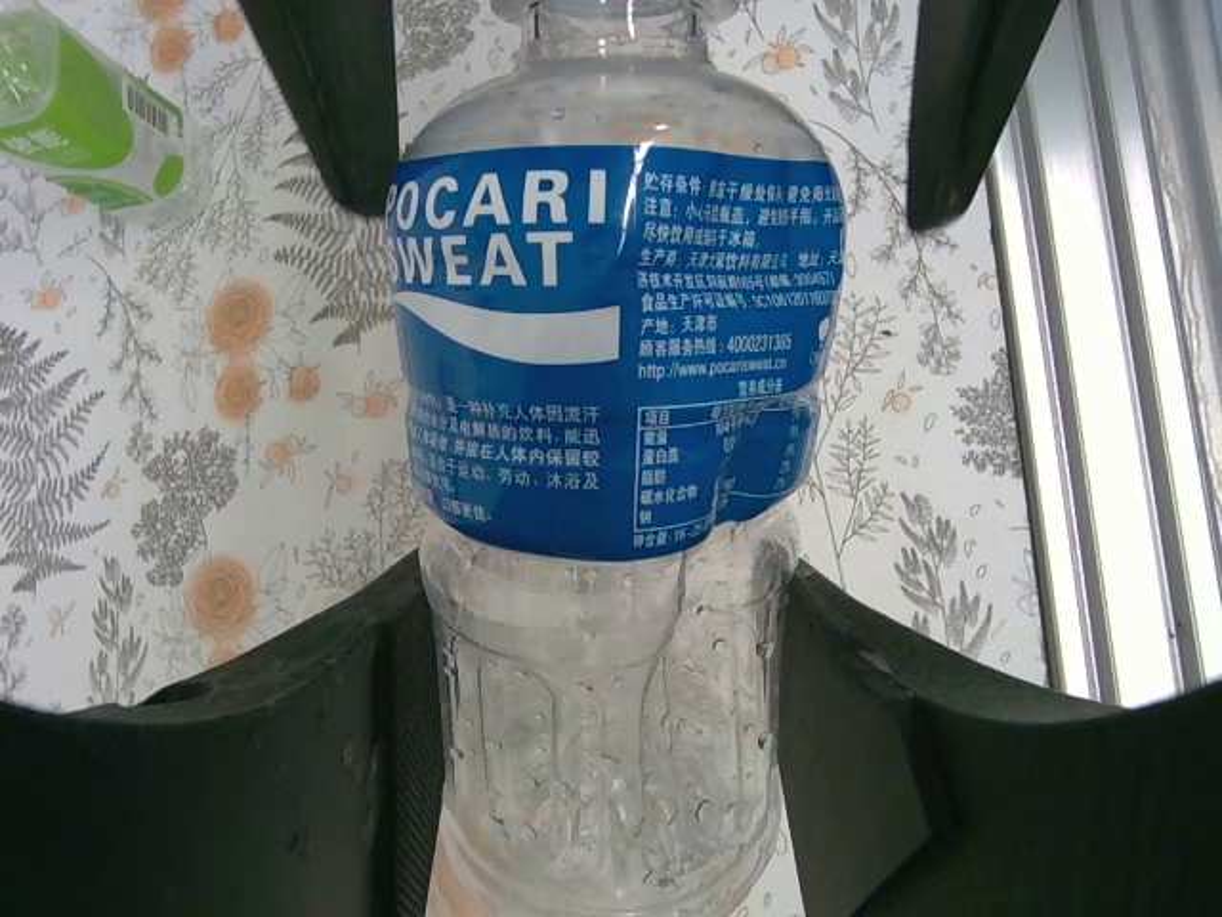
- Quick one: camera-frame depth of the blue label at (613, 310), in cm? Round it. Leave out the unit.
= 8
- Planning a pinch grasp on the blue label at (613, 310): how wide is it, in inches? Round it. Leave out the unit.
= 2
